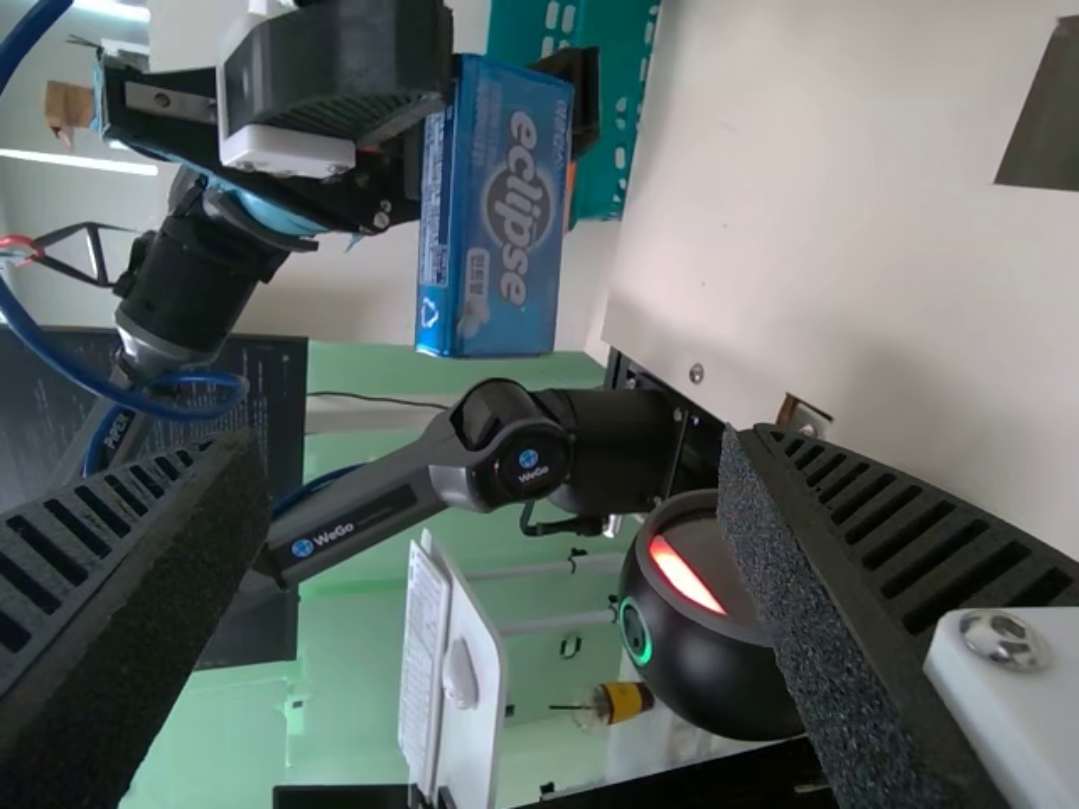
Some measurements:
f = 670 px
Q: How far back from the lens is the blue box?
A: 167 millimeters.
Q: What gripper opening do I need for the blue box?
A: 38 millimeters.
